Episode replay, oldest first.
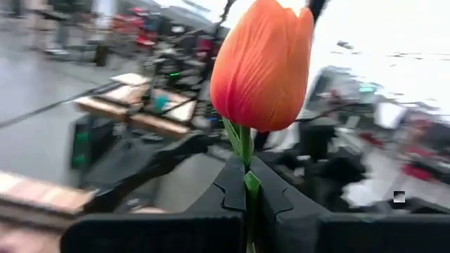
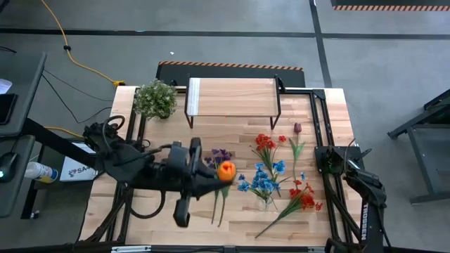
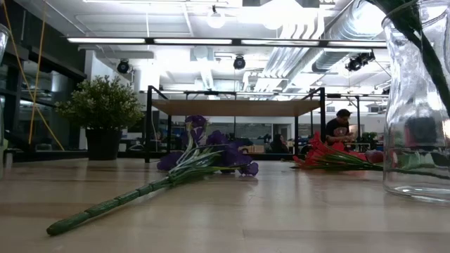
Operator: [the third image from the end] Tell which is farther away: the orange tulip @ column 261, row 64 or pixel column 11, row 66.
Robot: pixel column 11, row 66
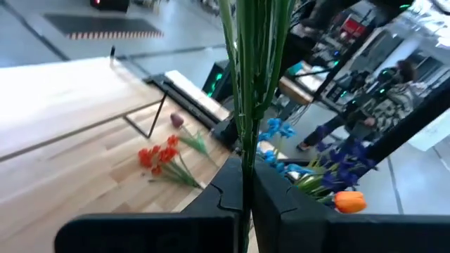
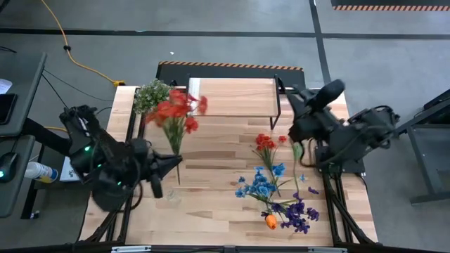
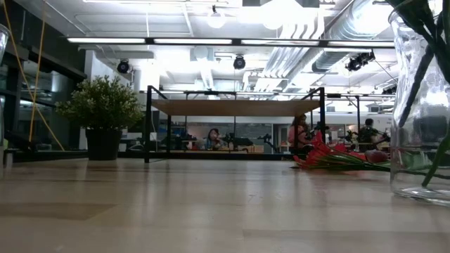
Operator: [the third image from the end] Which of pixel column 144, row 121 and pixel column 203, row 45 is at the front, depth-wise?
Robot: pixel column 144, row 121
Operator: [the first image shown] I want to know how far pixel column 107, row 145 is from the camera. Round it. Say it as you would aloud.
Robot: seven feet
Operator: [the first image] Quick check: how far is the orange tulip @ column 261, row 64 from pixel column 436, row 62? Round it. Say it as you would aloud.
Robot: sixteen feet
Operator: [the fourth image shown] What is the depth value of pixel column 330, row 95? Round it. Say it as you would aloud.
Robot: eight feet
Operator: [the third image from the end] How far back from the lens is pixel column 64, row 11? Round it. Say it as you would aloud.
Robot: nine feet
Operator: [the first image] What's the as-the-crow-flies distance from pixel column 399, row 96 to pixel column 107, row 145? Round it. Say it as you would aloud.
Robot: fifteen feet
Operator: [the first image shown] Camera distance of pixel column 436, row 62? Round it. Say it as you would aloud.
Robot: twelve feet
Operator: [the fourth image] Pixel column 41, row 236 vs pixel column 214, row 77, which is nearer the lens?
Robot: pixel column 41, row 236
